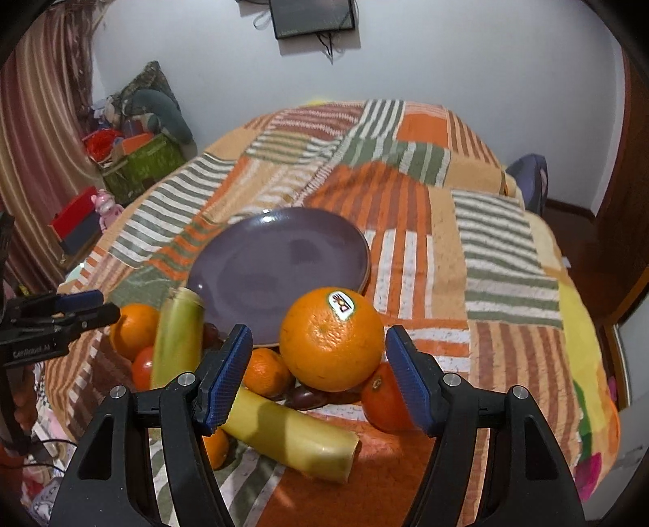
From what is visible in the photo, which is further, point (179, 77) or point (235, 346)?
point (179, 77)

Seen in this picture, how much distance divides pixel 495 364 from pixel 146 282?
39.8 cm

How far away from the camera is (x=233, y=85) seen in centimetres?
107.9

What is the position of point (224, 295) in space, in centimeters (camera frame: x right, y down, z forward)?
(-9.6, 2.8, 24.7)

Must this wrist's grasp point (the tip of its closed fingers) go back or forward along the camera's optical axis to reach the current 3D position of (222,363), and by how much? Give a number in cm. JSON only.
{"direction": "back", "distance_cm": 4.8}

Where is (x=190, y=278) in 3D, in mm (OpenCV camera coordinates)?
(-144, 11, 259)

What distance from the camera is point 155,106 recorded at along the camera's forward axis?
1.04 metres

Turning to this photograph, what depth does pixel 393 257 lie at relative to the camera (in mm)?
272

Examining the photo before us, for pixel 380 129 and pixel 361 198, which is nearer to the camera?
pixel 361 198

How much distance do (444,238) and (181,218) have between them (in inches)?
15.86

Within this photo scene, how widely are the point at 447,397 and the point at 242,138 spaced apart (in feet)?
1.98

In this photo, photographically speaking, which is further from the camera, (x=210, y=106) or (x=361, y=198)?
(x=210, y=106)

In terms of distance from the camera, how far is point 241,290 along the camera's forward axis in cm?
25.1

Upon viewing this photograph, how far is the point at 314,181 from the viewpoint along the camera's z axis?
419 mm

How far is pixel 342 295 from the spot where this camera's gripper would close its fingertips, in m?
0.03

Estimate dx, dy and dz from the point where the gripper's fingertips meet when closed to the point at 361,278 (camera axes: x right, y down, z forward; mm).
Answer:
(41, -27, 110)

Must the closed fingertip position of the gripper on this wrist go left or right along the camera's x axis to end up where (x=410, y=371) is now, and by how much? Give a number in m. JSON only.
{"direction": "right", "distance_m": 0.033}

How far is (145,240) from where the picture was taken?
1.105 ft

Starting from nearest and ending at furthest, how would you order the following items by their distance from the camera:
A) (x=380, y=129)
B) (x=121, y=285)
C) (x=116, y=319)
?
(x=116, y=319), (x=121, y=285), (x=380, y=129)

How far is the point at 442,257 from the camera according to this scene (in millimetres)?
273

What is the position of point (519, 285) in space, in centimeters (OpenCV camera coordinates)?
(27.4, 2.2, 25.8)

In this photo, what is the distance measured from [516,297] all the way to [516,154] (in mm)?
1362

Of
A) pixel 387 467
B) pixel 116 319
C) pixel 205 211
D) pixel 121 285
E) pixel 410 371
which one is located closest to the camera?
pixel 410 371

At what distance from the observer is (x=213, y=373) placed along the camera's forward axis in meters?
0.08

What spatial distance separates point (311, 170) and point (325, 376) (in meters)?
0.39

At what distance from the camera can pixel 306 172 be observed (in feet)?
1.43

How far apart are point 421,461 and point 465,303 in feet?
0.53
